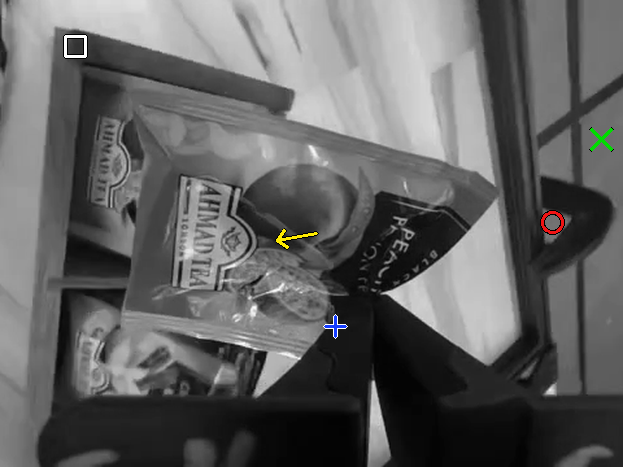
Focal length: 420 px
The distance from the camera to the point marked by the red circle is 14 inches.
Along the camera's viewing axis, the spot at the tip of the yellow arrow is 4 inches out.
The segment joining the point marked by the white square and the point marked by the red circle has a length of 15 inches.
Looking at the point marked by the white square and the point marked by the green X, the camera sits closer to the point marked by the white square.
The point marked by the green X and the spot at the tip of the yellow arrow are 89 inches apart.
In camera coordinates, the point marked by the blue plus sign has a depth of 3 inches.
